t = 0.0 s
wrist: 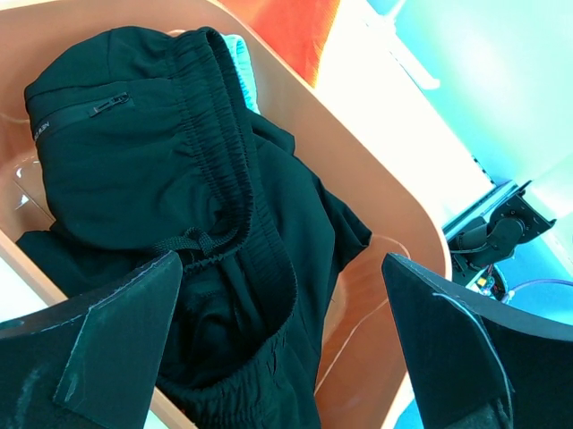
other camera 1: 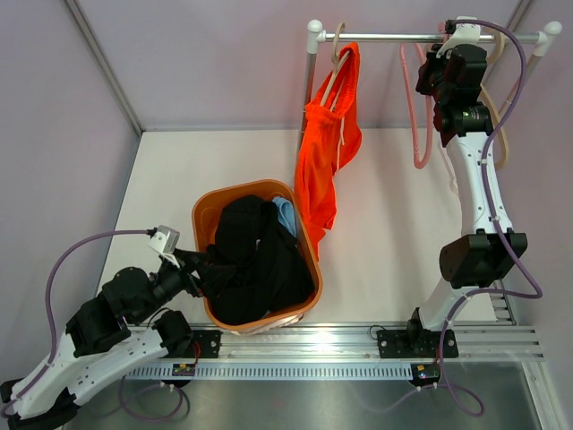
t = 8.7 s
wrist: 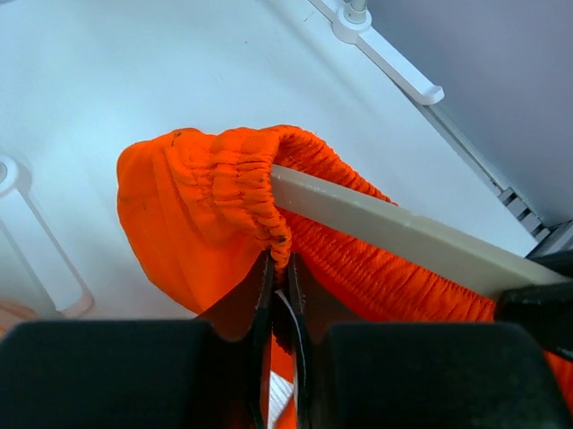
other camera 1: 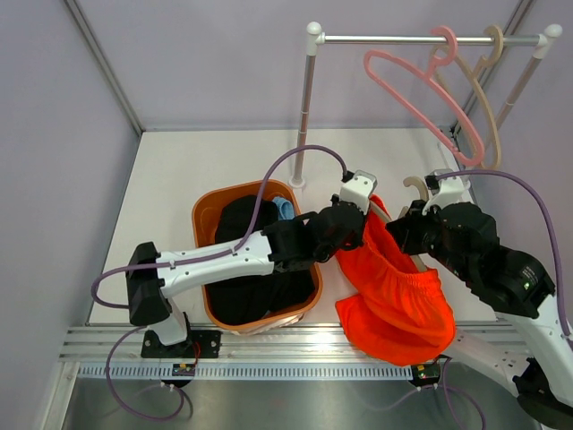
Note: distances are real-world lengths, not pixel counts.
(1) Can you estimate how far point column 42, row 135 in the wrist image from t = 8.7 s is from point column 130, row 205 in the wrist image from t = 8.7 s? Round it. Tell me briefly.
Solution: Roughly 13 inches.
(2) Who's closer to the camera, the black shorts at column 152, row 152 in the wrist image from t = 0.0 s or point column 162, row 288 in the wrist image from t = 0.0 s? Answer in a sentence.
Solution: Point column 162, row 288 in the wrist image from t = 0.0 s sits closer.
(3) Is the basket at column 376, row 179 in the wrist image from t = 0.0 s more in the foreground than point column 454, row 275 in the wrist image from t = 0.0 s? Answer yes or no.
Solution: yes
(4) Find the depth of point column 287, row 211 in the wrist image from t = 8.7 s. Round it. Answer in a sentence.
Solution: Point column 287, row 211 in the wrist image from t = 8.7 s sits about 6 inches away.
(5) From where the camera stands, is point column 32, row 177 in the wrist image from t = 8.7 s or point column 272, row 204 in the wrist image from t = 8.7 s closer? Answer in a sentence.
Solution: It looks like point column 272, row 204 in the wrist image from t = 8.7 s is nearer.
